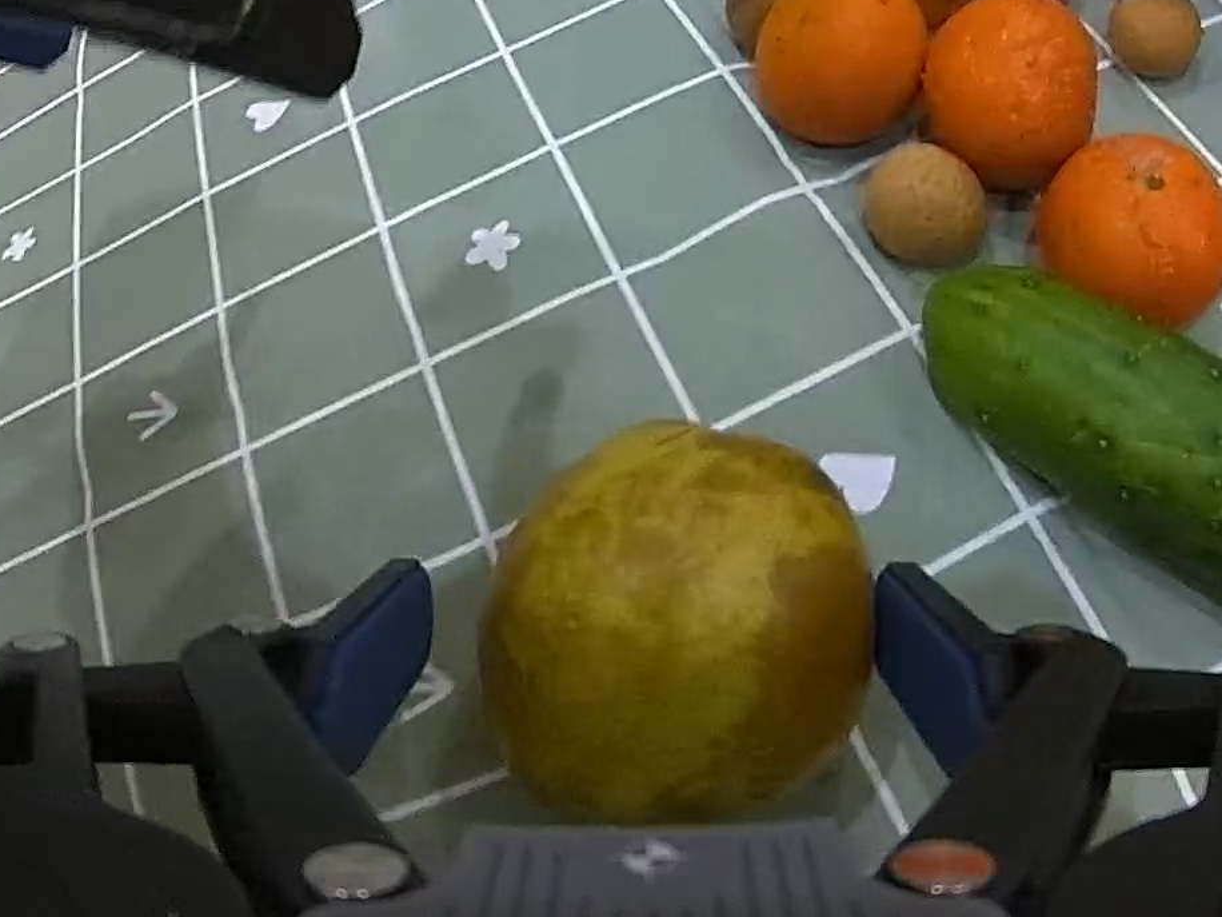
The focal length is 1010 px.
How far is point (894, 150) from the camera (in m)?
0.216
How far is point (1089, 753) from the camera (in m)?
0.074
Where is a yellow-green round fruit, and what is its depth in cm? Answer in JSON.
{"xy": [678, 628], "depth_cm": 11.5}
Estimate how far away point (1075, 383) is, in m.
0.167
